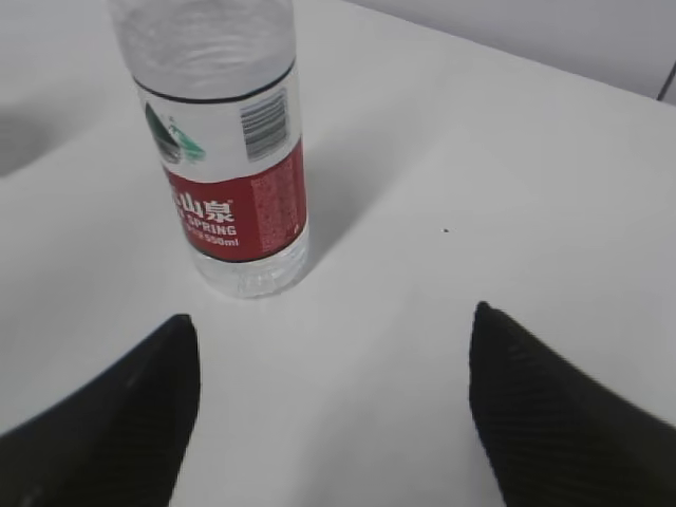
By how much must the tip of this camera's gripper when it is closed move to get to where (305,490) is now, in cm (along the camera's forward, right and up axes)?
(8.4, -1.2, -7.5)

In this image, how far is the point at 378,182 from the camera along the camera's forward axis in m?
0.330

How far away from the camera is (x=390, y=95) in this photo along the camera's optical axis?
1.305 feet

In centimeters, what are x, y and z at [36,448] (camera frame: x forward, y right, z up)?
(6.9, -4.0, -2.8)

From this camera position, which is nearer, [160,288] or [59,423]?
[59,423]

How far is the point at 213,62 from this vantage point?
16.6cm

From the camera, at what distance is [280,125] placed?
0.196m

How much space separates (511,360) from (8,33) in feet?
1.715

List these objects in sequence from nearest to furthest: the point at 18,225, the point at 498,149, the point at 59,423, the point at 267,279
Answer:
the point at 59,423 < the point at 267,279 < the point at 18,225 < the point at 498,149

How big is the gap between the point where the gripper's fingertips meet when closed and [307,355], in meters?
0.129

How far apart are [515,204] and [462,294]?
3.16 inches

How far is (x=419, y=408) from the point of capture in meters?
0.228

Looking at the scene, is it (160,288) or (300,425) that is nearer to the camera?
(300,425)

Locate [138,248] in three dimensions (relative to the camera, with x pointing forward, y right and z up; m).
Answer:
(0.289, -0.112, -0.008)

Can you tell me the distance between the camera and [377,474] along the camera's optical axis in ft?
0.686

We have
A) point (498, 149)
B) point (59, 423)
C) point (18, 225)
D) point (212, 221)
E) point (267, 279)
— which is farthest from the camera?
point (498, 149)

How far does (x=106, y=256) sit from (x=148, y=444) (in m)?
0.218

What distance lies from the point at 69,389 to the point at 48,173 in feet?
0.524

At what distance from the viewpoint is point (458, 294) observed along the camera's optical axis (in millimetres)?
270

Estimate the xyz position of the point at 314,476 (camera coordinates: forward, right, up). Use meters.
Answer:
(0.208, -0.010, -0.097)

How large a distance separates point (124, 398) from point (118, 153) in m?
0.297

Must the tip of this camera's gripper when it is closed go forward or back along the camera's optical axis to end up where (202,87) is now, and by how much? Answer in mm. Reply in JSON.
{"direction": "forward", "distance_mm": 49}

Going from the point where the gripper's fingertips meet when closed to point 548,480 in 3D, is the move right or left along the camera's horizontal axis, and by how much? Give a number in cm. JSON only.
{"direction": "right", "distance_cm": 3.4}

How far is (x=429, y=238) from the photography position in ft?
0.973

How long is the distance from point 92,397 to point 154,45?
11.9 centimetres

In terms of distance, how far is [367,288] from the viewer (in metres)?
0.272

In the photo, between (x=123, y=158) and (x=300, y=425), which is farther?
(x=123, y=158)
